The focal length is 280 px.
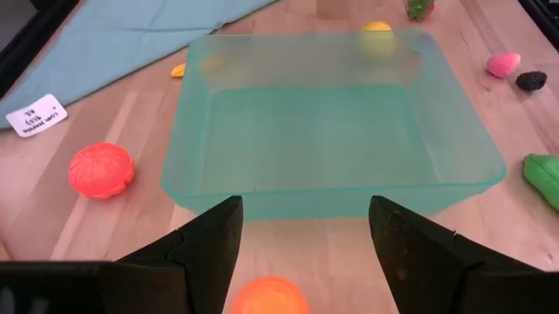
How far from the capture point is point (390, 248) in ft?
0.290

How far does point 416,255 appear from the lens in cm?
7.5

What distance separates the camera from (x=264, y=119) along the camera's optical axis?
12.44 inches

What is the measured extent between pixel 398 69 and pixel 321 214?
0.205m

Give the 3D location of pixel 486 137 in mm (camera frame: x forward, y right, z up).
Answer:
(221, 162, 18)

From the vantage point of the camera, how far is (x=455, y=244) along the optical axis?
67 millimetres

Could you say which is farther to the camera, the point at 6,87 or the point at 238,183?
the point at 6,87

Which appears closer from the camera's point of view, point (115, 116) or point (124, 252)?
point (124, 252)

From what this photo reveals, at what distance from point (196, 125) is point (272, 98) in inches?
3.83

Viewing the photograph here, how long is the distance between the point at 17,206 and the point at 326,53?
338 mm

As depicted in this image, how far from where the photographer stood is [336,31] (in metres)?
0.410

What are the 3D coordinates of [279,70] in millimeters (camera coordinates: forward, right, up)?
(328, -3, 104)

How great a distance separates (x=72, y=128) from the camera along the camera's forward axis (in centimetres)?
30.9

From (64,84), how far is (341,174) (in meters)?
0.349

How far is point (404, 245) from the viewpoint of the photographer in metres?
0.080

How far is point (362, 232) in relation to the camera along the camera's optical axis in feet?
0.811

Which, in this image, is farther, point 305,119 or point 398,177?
point 305,119

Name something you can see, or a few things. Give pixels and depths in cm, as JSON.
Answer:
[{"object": "orange fruit", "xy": [269, 295], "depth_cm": 18.4}, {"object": "red ball", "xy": [101, 170], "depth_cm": 24.3}]
